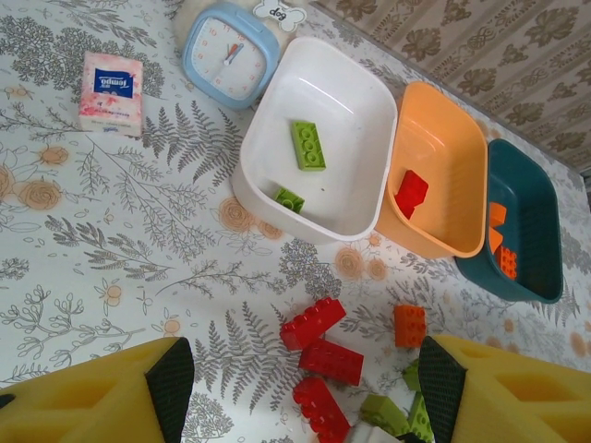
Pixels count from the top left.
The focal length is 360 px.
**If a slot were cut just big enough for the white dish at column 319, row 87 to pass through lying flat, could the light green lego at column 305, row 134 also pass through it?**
yes

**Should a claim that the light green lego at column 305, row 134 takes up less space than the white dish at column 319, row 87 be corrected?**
no

